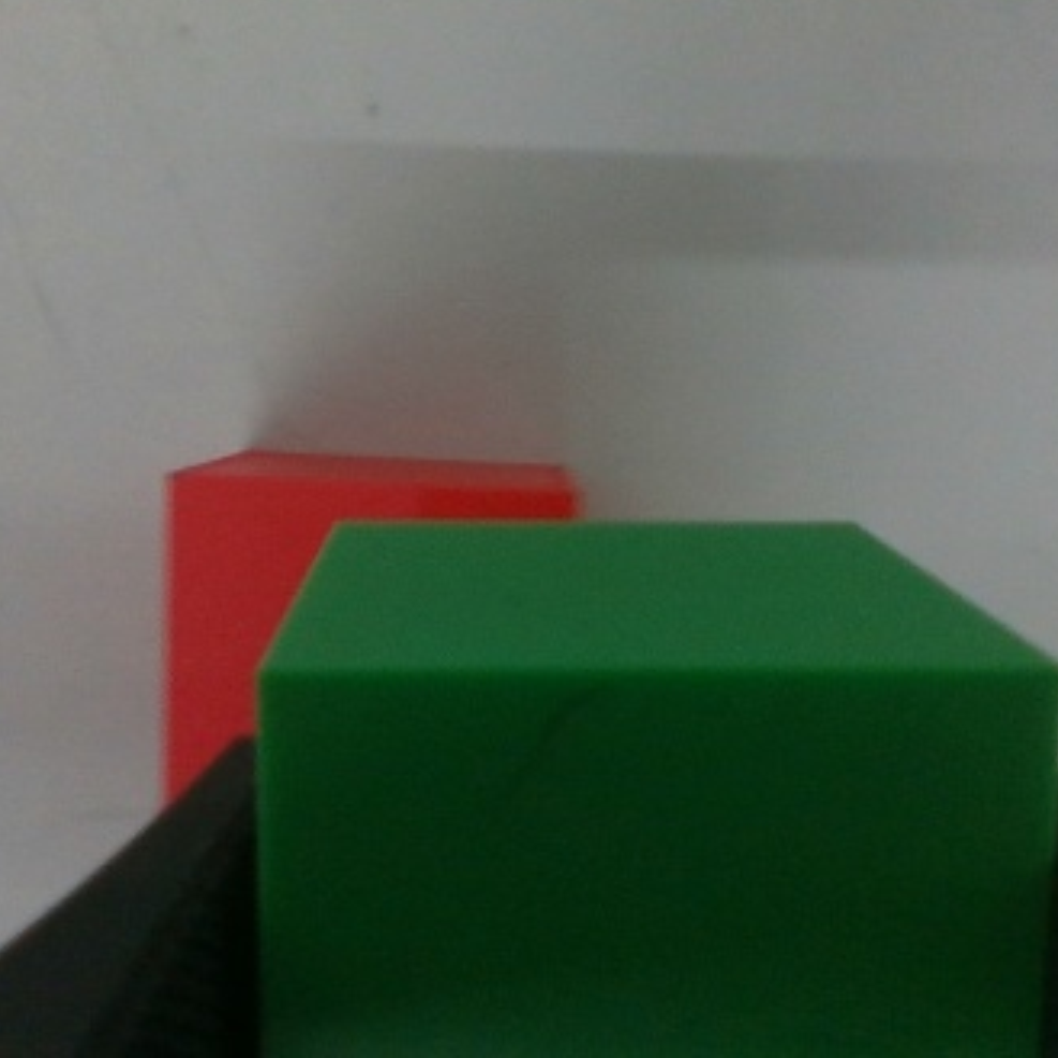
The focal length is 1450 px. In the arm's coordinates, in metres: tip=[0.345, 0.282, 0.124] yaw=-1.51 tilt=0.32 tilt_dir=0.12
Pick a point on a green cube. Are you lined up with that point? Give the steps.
Green cube: pixel (654, 776)
Where the gripper would land: (619, 864)
Gap right in the picture ~ 0.001 m
Gap up in the picture ~ 0.013 m
Picture right, in the arm's axes = (cos(yaw), sin(yaw)) = (cos(-1.51), sin(-1.51)) = (0.061, -0.998)
Picture up, in the arm's axes = (-sin(yaw), cos(yaw)) = (0.998, 0.061)
Move = gap right * picture right + gap up * picture up = 0.001 * (0.061, -0.998) + 0.013 * (0.998, 0.061) = (0.013, 0.000) m
Target = tip + move = (0.345, 0.282) + (0.013, 0.000) = (0.358, 0.282) m
Length of the move = sqrt(0.013**2 + 0.000**2) = 0.013 m
Lined up (within 0.02 m)? 0.013 < 0.02, so yes
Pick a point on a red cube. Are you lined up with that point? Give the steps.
Red cube: pixel (226, 602)
Where the gripper would land: (619, 864)
Gap right in the picture ~ -0.050 m
Gap up in the picture ~ 0.011 m
Picture right, in the arm's axes = (cos(yaw), sin(yaw)) = (cos(-1.51), sin(-1.51)) = (0.061, -0.998)
Picture up, in the arm's axes = (-sin(yaw), cos(yaw)) = (0.998, 0.061)
Move = gap right * picture right + gap up * picture up = -0.050 * (0.061, -0.998) + 0.011 * (0.998, 0.061) = (0.008, 0.051) m
Target = tip + move = (0.345, 0.282) + (0.008, 0.051) = (0.353, 0.333) m
Length of the move = sqrt(0.008**2 + 0.051**2) = 0.052 m
Lined up (within 0.02 m)? 0.052 >= 0.02, so no
